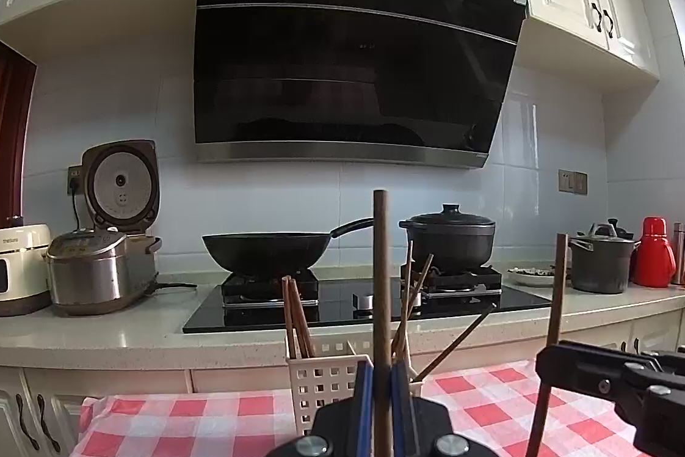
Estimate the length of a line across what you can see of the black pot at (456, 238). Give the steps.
Real size ≈ 22.1 cm
Opposite edges: (412, 255), (494, 223)
Size in the image = √((494 - 412)² + (255 - 223)²) = 88 px
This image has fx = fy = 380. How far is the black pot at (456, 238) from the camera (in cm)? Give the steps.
Distance = focal length × real size / size in the image = 380 × 22.1 / 88 = 95.4 cm
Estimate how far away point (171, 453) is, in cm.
39.7
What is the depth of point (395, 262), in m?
1.258
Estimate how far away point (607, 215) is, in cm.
150.4
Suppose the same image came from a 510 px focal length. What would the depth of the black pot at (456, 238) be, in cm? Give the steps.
Distance = focal length × real size / size in the image = 510 × 22.1 / 88 = 128.1 cm
